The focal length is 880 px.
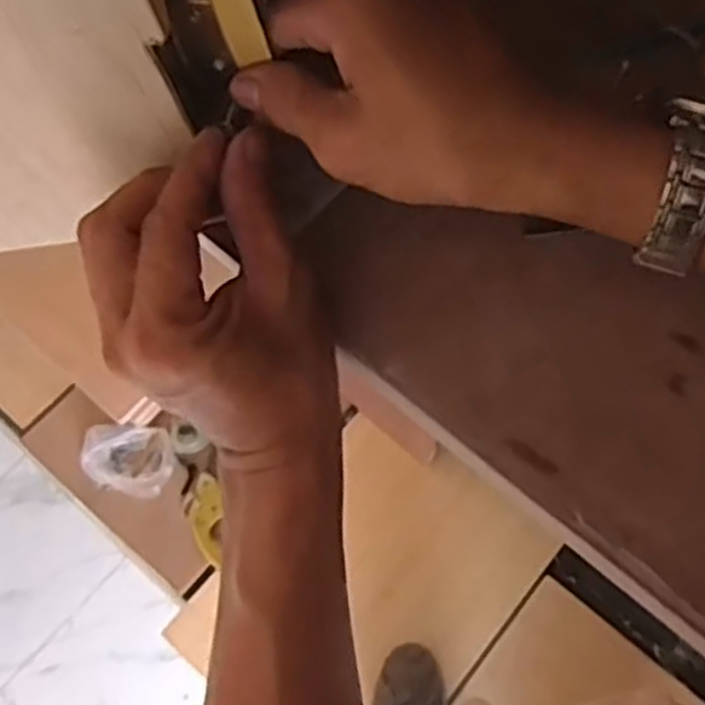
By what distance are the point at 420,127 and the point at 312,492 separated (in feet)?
0.503

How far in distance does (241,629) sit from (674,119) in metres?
0.243

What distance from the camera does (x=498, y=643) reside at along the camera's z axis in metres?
1.234

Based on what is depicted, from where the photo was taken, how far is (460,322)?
14.43 inches

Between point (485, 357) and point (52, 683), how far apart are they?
180.2cm

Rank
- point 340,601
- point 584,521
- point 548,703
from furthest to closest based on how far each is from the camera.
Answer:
point 548,703 → point 340,601 → point 584,521

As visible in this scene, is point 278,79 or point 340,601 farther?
point 340,601

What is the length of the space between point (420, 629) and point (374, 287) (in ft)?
3.187

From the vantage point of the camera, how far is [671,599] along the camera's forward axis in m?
0.324

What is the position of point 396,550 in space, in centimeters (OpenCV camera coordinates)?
(6.3, 27.8, 126.3)

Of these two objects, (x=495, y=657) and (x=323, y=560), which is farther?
(x=495, y=657)

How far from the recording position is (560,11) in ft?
1.409

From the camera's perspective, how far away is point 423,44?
27.3 centimetres

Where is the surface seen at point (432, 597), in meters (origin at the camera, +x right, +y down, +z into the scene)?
(0.113, 0.341, 1.250)

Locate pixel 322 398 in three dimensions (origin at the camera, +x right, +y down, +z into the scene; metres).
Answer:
(-0.012, 0.018, 0.351)

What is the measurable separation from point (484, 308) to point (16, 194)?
0.652 ft

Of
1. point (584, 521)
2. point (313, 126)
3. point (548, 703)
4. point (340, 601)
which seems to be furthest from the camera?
point (548, 703)

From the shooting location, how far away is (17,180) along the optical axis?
0.360 m

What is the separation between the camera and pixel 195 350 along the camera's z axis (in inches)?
12.58

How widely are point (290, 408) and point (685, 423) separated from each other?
15.5 cm

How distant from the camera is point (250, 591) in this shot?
34.8cm

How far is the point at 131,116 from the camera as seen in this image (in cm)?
32.9
